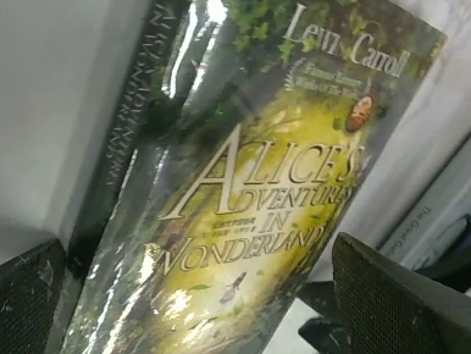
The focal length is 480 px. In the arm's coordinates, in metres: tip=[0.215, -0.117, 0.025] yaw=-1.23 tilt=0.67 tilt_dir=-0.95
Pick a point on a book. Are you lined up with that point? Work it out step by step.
Book: pixel (227, 191)
Going straight down, the gripper lands at: (177, 225)
Gap right in the picture: about 0.021 m
Gap up in the picture: about 0.004 m
Picture right, in the arm's axes = (cos(yaw), sin(yaw)) = (cos(-1.23), sin(-1.23)) = (0.334, -0.942)
Picture up, in the arm's axes = (-sin(yaw), cos(yaw)) = (0.942, 0.334)
Move = gap right * picture right + gap up * picture up = 0.021 * (0.334, -0.942) + 0.004 * (0.942, 0.334) = (0.011, -0.018) m
New position = tip + move = (0.215, -0.117) + (0.011, -0.018) = (0.226, -0.135) m
Distance to move = sqrt(0.011^2 + (-0.018)^2) = 0.021 m
Lined up (within 0.02 m)? 0.021 >= 0.02, so no
